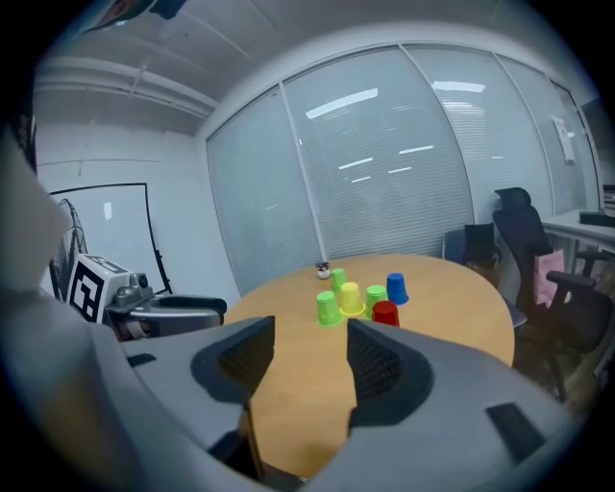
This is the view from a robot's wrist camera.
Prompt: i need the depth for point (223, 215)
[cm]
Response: ~138 cm

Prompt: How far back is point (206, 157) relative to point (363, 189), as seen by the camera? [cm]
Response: ~42 cm

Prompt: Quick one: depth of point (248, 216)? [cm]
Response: ~126 cm

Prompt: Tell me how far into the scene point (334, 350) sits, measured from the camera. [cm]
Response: ~27 cm

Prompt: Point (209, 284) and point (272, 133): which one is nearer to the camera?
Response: point (272, 133)

